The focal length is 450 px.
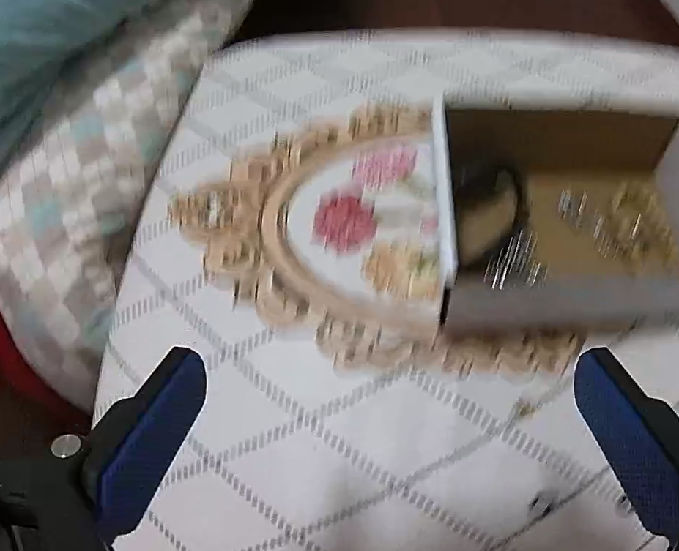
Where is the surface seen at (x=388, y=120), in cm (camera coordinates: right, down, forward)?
(3.8, -12.2, 33.7)

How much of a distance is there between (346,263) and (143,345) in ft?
0.488

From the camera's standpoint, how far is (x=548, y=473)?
0.213 metres

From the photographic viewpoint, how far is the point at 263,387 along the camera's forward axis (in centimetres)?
26.0

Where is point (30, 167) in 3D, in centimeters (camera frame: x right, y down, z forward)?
(-27.2, -8.2, 31.6)

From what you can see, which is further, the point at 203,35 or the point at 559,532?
the point at 203,35

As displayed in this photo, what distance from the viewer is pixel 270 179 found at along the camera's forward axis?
0.327m

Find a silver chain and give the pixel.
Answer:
(519, 264)

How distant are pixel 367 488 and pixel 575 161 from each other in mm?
251

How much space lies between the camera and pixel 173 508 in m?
0.232

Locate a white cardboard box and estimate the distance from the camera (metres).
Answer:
[574,304], 0.214 metres

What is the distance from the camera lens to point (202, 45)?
0.438m

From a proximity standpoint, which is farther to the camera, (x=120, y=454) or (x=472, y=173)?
(x=472, y=173)

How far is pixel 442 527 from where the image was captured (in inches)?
8.29

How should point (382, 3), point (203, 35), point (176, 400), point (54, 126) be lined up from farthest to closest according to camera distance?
point (382, 3)
point (203, 35)
point (54, 126)
point (176, 400)

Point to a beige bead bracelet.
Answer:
[640,216]

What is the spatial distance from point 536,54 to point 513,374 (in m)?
0.299

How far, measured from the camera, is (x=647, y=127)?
0.777 feet

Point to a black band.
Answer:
(488, 191)

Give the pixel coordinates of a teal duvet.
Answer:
(17, 15)

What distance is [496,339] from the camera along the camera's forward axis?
25.1 cm

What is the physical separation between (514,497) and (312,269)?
18.5cm

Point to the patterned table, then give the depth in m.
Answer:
(384, 527), 0.215 m
